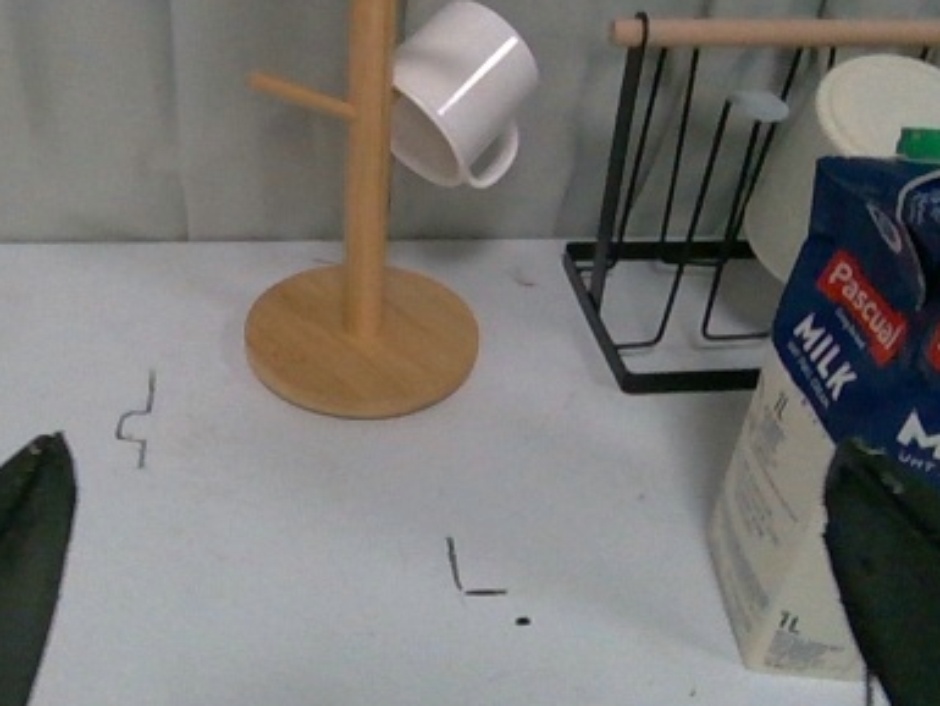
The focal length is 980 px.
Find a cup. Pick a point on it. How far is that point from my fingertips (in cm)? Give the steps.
Where the fingertips would meet: pixel (426, 444), depth ≈ 10.2 cm
Cup: pixel (465, 72), depth ≈ 45.8 cm
Ahead = object depth - fingertip depth = 45.8 - 10.2 = 35.6 cm
Right of the fingertips ≈ 4.9 cm
Down from the fingertips ≈ -9.9 cm
Total distance = √(ahead² + right² + down²) = √(35.6² + 4.9² + (-9.9)²) = 37.3 cm
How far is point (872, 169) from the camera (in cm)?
30.0
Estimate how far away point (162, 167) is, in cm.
57.3
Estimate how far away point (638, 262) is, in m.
0.604
